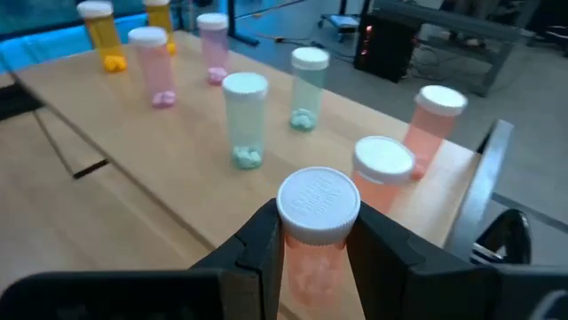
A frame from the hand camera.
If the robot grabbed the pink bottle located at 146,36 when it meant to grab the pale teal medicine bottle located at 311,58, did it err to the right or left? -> left
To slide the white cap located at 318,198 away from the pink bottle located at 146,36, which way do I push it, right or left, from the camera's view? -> right
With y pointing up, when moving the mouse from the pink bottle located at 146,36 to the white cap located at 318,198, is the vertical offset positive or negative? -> negative
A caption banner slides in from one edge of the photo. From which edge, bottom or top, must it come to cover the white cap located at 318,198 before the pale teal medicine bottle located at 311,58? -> bottom
